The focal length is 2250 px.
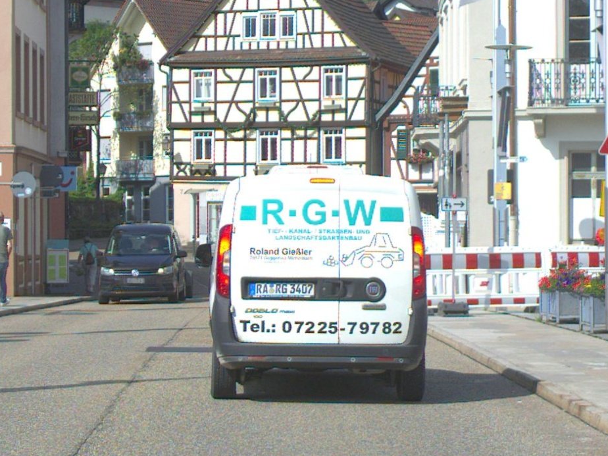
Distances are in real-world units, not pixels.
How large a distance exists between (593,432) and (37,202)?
38.0 metres

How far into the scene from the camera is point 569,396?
18607 millimetres

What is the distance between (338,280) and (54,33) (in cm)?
4134

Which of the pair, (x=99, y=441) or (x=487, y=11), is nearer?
(x=99, y=441)

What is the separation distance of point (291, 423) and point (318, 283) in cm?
170

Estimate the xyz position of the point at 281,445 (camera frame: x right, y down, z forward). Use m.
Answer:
(-0.14, 1.42, 14.81)

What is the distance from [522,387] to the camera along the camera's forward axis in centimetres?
2023

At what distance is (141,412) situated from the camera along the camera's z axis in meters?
17.3

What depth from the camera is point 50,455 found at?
14042mm

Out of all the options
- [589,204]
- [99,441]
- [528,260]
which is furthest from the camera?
[589,204]

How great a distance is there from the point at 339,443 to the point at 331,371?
379cm

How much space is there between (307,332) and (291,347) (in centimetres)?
17

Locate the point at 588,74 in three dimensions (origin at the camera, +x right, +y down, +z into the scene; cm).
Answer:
(541, -289, 4302)

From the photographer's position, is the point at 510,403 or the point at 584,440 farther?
the point at 510,403

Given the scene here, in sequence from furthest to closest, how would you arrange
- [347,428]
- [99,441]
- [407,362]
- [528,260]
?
1. [528,260]
2. [407,362]
3. [347,428]
4. [99,441]

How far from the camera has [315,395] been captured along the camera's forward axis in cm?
1919

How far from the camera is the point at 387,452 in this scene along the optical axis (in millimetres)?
14396

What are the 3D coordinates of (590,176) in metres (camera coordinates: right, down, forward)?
(5.44, -0.97, 43.02)

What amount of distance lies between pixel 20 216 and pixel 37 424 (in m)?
36.9

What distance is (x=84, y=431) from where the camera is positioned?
51.3 ft

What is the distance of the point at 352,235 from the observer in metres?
17.8

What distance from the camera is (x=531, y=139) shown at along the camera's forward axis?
42.9 m

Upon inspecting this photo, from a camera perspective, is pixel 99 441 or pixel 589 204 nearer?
pixel 99 441
